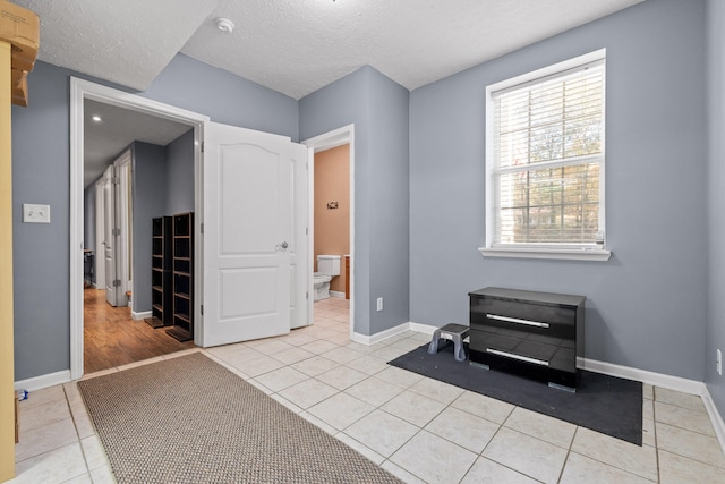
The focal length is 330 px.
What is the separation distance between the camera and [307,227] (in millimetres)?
3842

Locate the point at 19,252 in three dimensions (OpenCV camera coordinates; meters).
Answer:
(-2.28, 0.07, 2.23)

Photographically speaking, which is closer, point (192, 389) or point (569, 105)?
point (192, 389)

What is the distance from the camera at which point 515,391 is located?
2.22 meters

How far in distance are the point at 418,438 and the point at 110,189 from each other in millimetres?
6229

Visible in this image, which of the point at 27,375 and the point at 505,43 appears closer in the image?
the point at 27,375

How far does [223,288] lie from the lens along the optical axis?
10.3 feet

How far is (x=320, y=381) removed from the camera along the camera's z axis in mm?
2379

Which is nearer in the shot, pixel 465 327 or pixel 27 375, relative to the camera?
pixel 27 375

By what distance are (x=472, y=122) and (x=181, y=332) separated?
3.72m

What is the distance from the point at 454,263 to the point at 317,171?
3996 mm

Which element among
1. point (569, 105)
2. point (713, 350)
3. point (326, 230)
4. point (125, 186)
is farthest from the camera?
point (326, 230)

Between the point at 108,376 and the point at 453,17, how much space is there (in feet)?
12.1

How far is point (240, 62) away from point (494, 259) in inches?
117

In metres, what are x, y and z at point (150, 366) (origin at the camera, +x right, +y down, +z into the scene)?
(-1.69, 0.99, 2.66)

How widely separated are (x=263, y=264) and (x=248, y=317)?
53 cm

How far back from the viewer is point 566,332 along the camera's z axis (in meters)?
2.22

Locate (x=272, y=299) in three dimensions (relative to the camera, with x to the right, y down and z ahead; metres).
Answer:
(-0.91, 0.59, 3.40)

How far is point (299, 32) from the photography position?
266 centimetres

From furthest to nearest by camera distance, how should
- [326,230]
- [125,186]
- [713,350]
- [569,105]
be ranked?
[326,230], [125,186], [569,105], [713,350]

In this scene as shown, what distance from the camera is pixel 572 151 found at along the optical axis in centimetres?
269

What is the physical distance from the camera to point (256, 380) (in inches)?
94.3

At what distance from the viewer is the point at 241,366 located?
2652 mm
